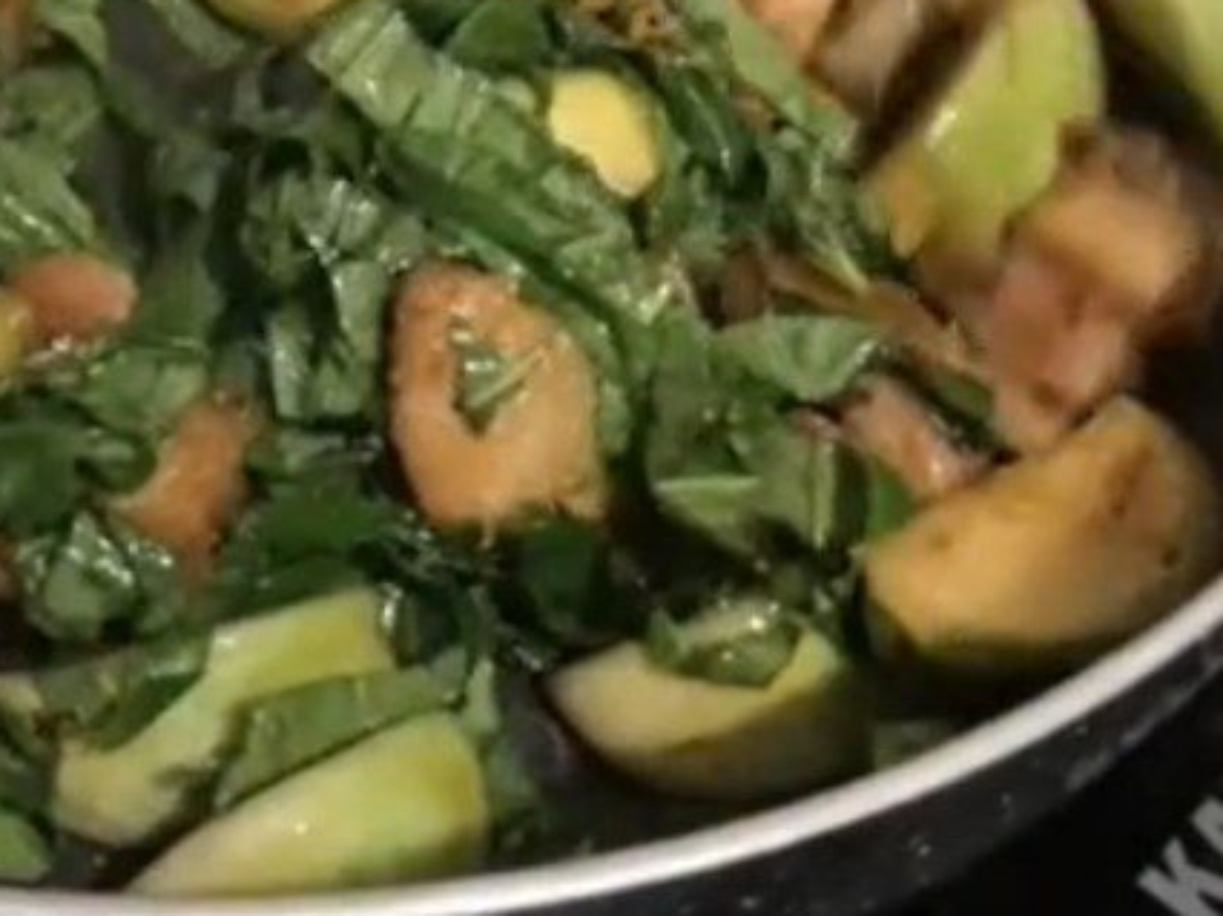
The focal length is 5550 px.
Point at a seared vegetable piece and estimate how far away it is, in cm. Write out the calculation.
Position in the image: (196, 713)
Edge pixels: (53, 791), (383, 607)
Apparent span = sqrt((383 - 53)^2 + (791 - 607)^2) = 378 px
Real span: about 4.3 cm
Distance from the camera = focal length * real span / apparent span = 5550 * 4.3 / 378 = 63.1 cm
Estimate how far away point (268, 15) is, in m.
0.72
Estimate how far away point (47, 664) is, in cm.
64.8
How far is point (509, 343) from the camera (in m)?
0.67
